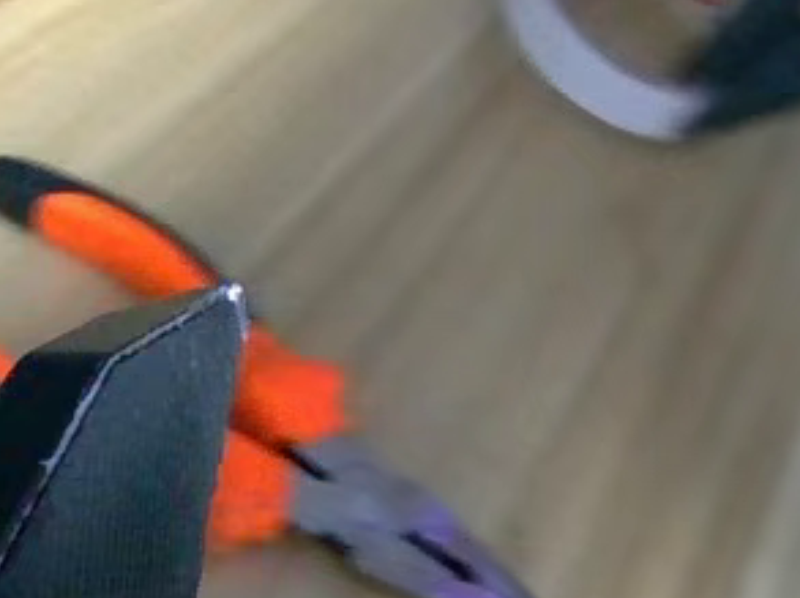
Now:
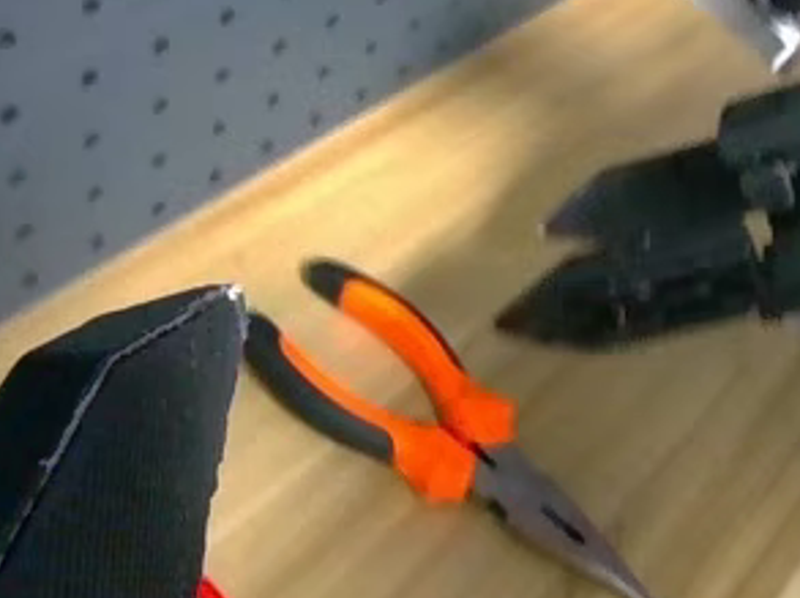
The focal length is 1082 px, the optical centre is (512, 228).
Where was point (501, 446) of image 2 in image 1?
[328, 440]
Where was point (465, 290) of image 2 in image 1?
[243, 190]
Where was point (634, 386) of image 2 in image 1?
[508, 314]
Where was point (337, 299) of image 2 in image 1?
[27, 219]
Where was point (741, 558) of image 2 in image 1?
[683, 550]
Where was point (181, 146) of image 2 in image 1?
out of view
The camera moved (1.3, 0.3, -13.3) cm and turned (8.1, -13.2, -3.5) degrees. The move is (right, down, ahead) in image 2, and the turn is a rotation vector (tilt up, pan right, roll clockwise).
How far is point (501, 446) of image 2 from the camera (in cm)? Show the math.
Match in image 1: (328, 440)
Lens distortion: small
Without the rotation = (328, 440) rotated by (-8.1, 13.2, 3.5) degrees = (560, 596)
Shift in y = 596 - 446 = 150 px
Pixels from centre = 596 - 228 = 368 px
Depth = (focal length * move down - pixels from centre * move ahead) / shift = (1082 * 0.3 - 368 * (-13.3)) / 150 = (324.6 - (-4894.4)) / 150 = 5219 / 150 = 34.8 cm
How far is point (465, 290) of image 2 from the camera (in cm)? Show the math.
Match in image 1: (243, 190)
Lens distortion: small
Without the rotation = (243, 190) rotated by (-8.1, 13.2, 3.5) degrees = (495, 334)
Shift in y = 334 - 290 = 44 px
Pixels from centre = 334 - 228 = 106 px
Depth = (focal length * move down - pixels from centre * move ahead) / shift = (1082 * 0.3 - 106 * (-13.3)) / 44 = (324.6 - (-1409.8)) / 44 = 1734.4 / 44 = 39.4 cm
